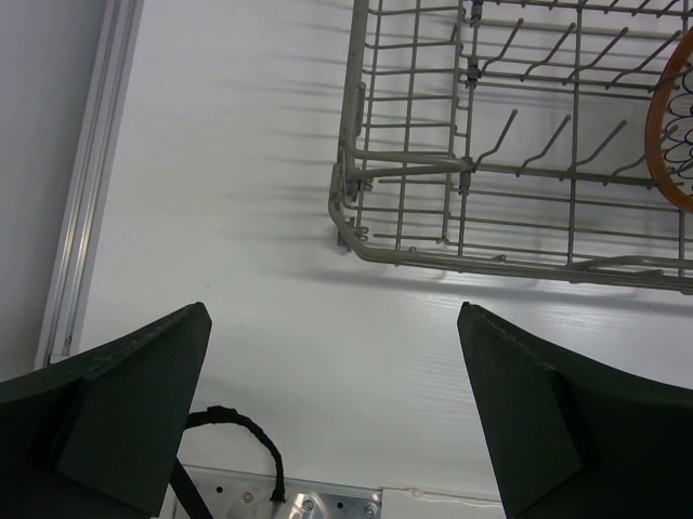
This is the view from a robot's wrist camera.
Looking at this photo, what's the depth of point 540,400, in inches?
3 inches
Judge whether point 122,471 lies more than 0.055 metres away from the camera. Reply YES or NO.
YES
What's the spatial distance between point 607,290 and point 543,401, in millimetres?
424 millimetres
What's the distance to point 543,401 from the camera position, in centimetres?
8 centimetres
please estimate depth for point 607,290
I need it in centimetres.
44 centimetres
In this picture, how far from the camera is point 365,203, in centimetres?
45 centimetres
